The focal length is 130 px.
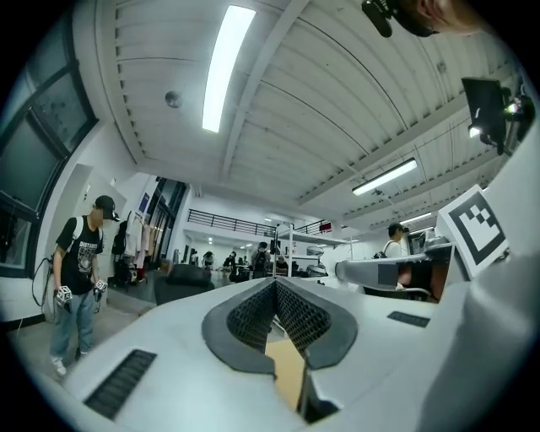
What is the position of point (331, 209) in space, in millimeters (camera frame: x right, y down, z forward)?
(1710, -166, 3530)

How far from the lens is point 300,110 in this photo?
1.182 meters

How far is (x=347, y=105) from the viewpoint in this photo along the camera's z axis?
103.0 centimetres

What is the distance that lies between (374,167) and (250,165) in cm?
217.2

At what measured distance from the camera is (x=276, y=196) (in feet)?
9.527

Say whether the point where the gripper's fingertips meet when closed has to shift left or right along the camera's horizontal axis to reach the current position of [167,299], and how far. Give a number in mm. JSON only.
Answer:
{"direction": "left", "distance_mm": 780}

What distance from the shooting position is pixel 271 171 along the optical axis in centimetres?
225.0

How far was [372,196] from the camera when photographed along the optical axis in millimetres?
2625

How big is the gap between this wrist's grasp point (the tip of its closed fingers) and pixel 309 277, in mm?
2575

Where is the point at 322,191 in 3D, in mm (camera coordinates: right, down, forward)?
(1024, -478, 2483)

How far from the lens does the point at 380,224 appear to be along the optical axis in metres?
4.141

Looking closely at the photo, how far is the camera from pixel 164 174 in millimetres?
1990

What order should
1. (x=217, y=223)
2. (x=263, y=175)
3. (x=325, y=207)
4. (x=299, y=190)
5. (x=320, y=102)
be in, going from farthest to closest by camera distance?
(x=217, y=223), (x=325, y=207), (x=299, y=190), (x=263, y=175), (x=320, y=102)

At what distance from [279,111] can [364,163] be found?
147.7 cm

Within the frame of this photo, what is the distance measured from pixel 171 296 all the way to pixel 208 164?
2.149 m

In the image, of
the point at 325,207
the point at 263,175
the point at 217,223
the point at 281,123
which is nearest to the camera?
the point at 281,123

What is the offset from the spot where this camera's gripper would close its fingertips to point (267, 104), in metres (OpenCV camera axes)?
(-0.068, -1.285, 1.039)

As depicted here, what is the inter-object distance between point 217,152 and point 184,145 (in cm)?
57.2

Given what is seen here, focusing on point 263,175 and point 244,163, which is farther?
point 263,175

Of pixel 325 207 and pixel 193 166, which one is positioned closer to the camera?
pixel 193 166

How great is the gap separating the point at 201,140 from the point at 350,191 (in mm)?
3051

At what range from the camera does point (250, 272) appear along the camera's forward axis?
10.352 ft

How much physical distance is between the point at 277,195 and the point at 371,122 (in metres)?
2.212

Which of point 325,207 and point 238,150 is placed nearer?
point 238,150

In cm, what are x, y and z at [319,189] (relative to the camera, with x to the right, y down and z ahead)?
(97.8, -54.2, 254.9)

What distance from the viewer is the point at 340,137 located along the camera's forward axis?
143.5 cm

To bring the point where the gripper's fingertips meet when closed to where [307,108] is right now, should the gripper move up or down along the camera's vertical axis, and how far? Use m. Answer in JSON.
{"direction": "up", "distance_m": 1.250}
